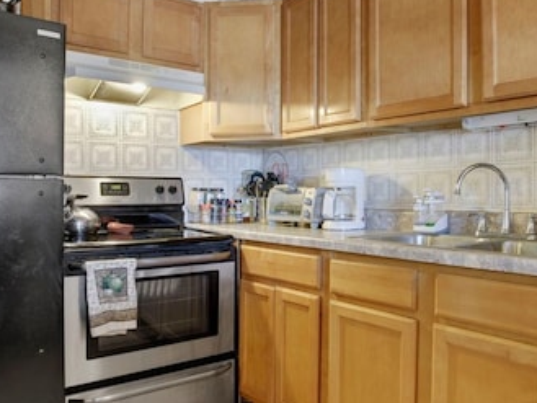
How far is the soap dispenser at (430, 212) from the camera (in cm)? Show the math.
Edges: (430, 191), (430, 234)
True span ~ 19.8 cm
Apparent span = 234 - 191 = 43 px
Focal length ~ 490 px
Depth = focal length * true span / apparent span = 490 * 19.8 / 43 = 225.6 cm
